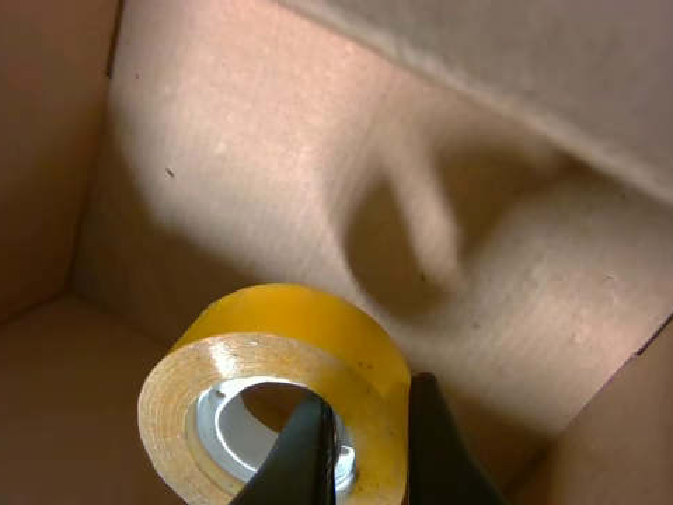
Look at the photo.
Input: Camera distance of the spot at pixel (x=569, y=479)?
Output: 5.1 inches
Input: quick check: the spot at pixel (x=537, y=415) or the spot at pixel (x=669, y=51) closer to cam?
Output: the spot at pixel (x=669, y=51)
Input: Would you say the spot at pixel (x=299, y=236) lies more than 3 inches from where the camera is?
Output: yes
